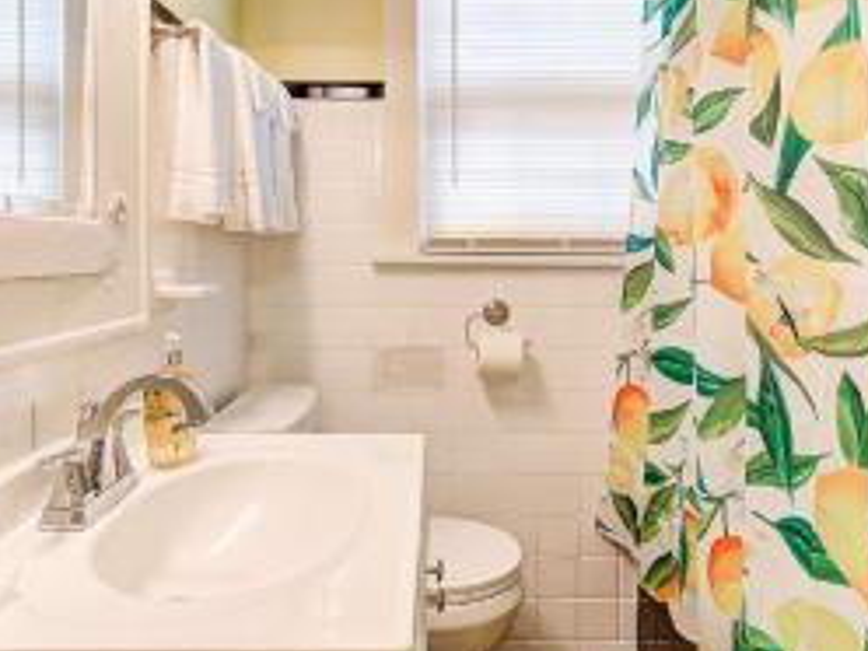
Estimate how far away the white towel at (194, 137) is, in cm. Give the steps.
Opposite edges: (190, 25), (204, 225)
True size: about 36.8 cm
Apparent size = sqrt((204 - 190)^2 + (225 - 25)^2) = 200 px
Focal length: about 790 px
Distance = focal length * true size / apparent size = 790 * 36.8 / 200 = 145.4 cm
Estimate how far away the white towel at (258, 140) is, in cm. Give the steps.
Opposite edges: (250, 56), (250, 233)
True size: about 38.3 cm
Apparent size = 233 - 56 = 177 px
Distance = focal length * true size / apparent size = 790 * 38.3 / 177 = 170.9 cm
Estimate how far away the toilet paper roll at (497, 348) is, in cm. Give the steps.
Opposite edges: (473, 352), (527, 352)
True size: about 13.8 cm
Apparent size = 527 - 473 = 54 px
Distance = focal length * true size / apparent size = 790 * 13.8 / 54 = 201.9 cm
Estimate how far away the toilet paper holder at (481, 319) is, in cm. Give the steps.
Opposite edges: (465, 339), (509, 305)
True size: about 15.0 cm
Apparent size = sqrt((509 - 465)^2 + (339 - 305)^2) = 56 px
Distance = focal length * true size / apparent size = 790 * 15.0 / 56 = 211.6 cm
